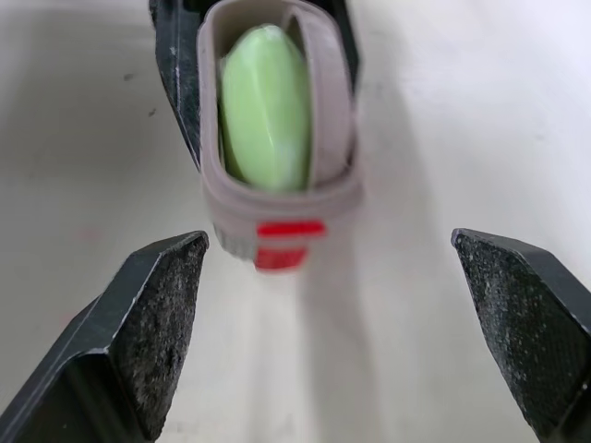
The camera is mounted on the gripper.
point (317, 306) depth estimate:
6 inches.
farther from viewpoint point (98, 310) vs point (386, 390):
Point (386, 390).
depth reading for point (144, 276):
3 inches.
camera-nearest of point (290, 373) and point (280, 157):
Point (280, 157).
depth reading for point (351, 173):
4 inches.
